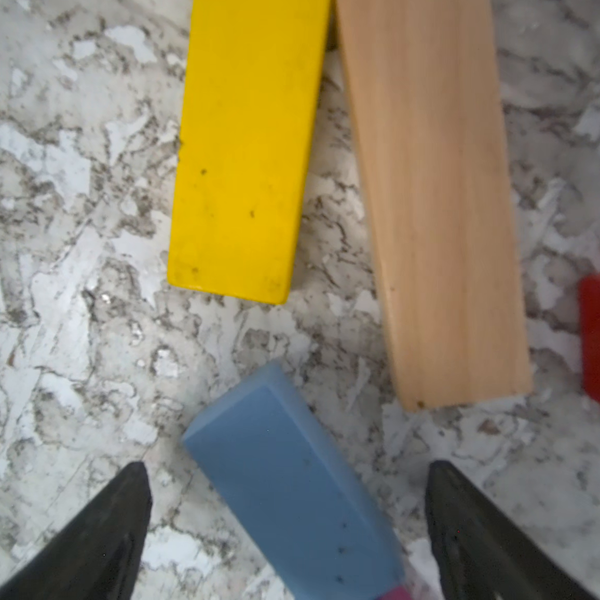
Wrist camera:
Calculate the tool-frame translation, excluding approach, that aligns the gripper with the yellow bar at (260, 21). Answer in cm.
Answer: left 0.5 cm; up 10.2 cm
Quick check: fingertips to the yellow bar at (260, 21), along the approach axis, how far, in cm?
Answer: 2.8 cm
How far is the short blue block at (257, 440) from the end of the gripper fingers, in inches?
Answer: 0.8 in
